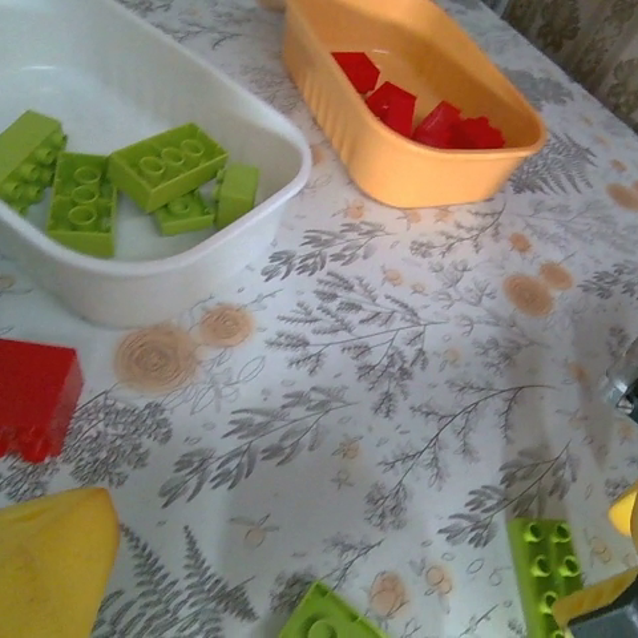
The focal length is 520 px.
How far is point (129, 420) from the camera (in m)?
0.246
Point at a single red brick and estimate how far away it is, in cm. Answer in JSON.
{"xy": [20, 396], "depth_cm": 20.7}
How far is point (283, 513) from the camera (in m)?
0.242
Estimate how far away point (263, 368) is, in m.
0.284
